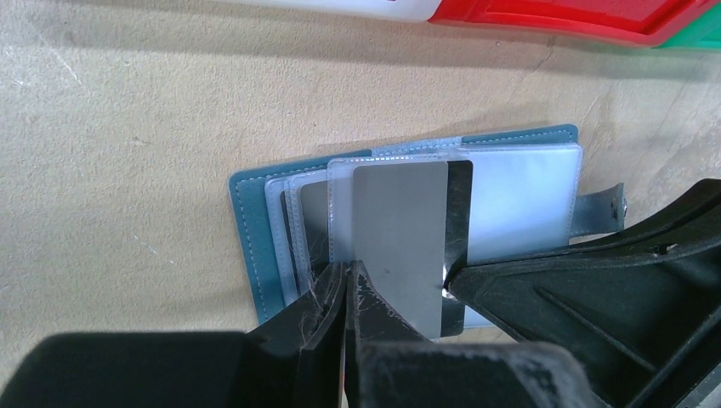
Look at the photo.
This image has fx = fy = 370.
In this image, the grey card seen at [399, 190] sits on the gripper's right.
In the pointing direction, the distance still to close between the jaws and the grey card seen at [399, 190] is 2.6cm.
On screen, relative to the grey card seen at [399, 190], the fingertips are lower.
